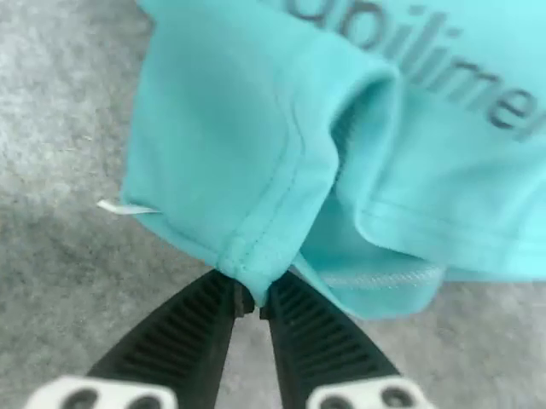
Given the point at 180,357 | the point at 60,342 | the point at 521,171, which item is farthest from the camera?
the point at 60,342

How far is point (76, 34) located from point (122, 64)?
0.02 metres

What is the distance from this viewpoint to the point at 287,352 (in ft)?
0.30

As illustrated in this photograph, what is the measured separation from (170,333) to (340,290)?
74 millimetres

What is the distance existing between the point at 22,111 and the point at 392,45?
5.32 inches

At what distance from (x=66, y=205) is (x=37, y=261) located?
0.03m

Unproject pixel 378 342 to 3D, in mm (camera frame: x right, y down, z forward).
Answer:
(46, 65, 182)

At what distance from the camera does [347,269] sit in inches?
5.84

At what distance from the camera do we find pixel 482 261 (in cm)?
14.5

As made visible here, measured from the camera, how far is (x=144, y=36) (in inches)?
5.29

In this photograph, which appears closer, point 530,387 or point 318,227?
point 318,227

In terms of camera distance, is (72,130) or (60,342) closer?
(72,130)

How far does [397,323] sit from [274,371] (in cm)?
6.2

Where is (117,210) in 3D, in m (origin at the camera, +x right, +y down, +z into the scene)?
(-0.066, 0.002, 0.155)

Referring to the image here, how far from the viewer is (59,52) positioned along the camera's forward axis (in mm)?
136

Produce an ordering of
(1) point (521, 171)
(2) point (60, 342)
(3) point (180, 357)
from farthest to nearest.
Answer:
(2) point (60, 342)
(1) point (521, 171)
(3) point (180, 357)

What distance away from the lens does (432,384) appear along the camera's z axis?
0.19 m

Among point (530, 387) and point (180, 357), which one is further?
point (530, 387)

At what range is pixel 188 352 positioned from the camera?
0.293 ft

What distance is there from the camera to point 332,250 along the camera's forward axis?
0.15m

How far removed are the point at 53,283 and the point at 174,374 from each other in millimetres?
108

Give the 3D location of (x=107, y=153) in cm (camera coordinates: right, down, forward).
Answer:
(-6.6, -2.0, 14.8)

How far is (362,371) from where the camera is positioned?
0.08 metres
